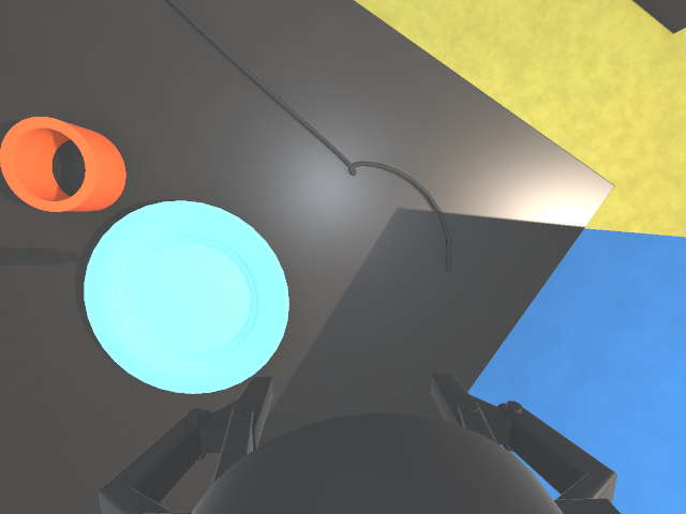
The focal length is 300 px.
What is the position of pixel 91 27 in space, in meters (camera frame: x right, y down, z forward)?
(-0.287, -0.262, 0.347)

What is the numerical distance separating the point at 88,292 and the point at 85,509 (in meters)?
0.34

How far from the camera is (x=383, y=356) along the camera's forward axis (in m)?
0.43

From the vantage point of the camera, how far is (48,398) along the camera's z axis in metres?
0.42

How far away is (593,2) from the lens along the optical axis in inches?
44.28

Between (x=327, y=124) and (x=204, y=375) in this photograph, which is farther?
(x=204, y=375)

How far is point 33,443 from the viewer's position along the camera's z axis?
42.8cm

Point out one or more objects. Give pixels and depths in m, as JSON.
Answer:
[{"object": "plate", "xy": [187, 297], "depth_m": 0.399}]

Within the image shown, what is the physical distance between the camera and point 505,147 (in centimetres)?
38.7

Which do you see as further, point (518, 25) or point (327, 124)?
point (518, 25)

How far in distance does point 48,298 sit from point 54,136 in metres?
0.20

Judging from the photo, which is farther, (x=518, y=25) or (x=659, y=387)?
(x=518, y=25)

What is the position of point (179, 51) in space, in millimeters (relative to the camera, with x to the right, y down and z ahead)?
(-191, -239, 355)

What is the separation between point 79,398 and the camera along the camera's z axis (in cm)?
42.0

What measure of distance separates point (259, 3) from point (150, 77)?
15.4 centimetres

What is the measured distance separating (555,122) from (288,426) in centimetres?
140.9

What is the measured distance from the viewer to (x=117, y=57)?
353mm

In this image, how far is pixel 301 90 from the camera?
0.37 metres
